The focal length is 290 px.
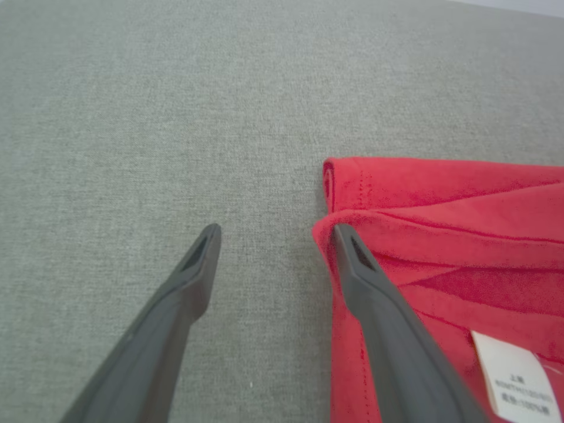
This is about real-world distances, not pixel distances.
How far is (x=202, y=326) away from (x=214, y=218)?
4.8cm

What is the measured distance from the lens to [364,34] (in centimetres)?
22.3

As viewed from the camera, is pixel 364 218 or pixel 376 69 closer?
pixel 364 218

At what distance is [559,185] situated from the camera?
131 mm

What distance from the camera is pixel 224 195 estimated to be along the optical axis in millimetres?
141

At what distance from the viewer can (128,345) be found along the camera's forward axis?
6.2 centimetres

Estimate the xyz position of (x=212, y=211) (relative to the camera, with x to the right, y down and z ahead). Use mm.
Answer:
(-34, 0, 137)

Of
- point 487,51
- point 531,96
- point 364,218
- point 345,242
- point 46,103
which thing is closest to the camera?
point 345,242

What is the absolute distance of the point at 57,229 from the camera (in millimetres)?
128

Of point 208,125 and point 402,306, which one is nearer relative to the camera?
point 402,306

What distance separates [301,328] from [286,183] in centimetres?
6.8

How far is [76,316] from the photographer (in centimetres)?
11.5

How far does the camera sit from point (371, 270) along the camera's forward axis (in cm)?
8.4

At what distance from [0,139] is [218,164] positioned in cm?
12.9

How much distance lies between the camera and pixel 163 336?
0.215 ft

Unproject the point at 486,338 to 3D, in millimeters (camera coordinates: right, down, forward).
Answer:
(76, 48, 108)

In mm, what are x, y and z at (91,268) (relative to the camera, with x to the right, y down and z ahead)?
(-84, 25, 122)

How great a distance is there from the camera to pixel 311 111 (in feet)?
0.561

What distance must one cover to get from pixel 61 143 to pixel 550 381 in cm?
24.4

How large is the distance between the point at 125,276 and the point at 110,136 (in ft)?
0.267

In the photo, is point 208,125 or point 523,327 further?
point 208,125

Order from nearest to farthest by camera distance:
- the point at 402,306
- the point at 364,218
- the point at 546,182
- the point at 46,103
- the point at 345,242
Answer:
the point at 402,306
the point at 345,242
the point at 364,218
the point at 546,182
the point at 46,103

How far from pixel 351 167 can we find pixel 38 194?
0.153 metres
